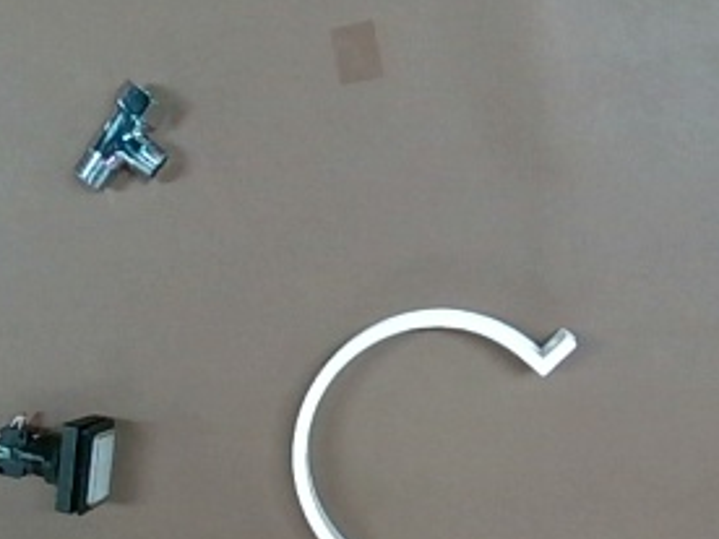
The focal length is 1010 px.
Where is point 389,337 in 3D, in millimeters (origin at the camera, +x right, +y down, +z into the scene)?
(17, 39, 569)

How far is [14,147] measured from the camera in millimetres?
570

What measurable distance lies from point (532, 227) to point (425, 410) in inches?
4.66

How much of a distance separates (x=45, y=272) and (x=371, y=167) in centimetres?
19.0

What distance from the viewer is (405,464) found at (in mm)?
572

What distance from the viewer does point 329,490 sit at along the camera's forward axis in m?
0.574

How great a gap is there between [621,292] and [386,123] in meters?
0.160

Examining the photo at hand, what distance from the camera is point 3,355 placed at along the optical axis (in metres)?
0.575

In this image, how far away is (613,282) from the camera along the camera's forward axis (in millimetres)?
565

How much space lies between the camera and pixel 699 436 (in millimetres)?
567

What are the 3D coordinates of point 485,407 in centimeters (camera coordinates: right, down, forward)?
(7.2, 7.9, 57.0)

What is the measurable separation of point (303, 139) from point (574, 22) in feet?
0.522

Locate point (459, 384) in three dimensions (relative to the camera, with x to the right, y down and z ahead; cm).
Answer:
(5.7, 6.6, 57.0)

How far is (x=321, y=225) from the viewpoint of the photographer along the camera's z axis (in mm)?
569

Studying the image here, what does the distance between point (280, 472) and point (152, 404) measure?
8.2cm

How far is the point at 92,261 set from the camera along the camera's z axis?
1.879 feet

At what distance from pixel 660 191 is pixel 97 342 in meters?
0.325

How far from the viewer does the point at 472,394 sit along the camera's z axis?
0.570 metres
